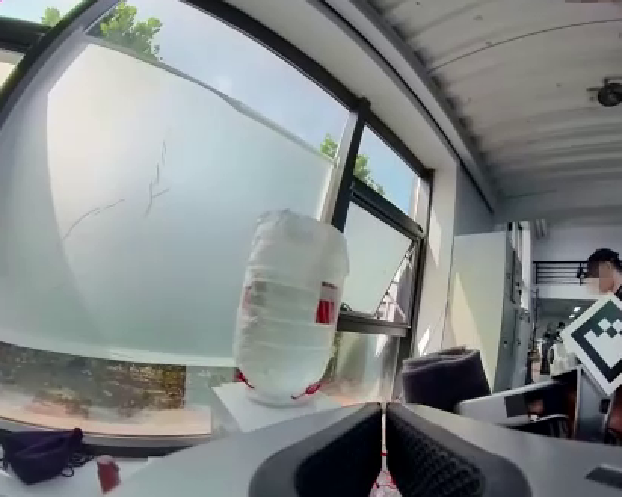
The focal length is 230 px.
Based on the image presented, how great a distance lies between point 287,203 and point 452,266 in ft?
4.057

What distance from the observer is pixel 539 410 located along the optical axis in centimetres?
8.9

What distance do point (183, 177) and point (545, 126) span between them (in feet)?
8.273

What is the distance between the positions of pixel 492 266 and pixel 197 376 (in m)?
1.845

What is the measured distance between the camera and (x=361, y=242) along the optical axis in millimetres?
1519

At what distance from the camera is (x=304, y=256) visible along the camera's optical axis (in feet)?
1.786

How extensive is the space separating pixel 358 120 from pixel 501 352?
1.868 m

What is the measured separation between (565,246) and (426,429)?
6.619 meters

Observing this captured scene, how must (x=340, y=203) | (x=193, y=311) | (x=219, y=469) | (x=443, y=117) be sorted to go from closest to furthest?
(x=219, y=469) < (x=193, y=311) < (x=340, y=203) < (x=443, y=117)

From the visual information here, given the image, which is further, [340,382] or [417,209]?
[417,209]

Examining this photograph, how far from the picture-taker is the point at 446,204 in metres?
1.706

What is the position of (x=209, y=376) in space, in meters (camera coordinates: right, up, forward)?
(-0.516, -0.577, 0.996)

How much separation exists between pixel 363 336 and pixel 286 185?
113.1 centimetres

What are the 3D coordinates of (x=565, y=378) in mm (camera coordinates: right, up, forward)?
(189, -95, 85)

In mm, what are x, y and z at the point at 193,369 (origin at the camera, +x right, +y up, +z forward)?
(-568, -522, 969)

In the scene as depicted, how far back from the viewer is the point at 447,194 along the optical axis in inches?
68.06

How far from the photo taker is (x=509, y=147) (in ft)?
5.187

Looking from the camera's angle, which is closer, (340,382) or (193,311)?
(193,311)

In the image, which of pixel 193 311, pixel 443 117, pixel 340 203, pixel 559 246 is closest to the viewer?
pixel 193 311

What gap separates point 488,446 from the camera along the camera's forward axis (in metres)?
0.039

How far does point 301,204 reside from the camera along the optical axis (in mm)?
1307

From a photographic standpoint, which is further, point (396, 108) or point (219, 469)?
point (396, 108)

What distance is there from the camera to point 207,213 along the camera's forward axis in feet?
3.450
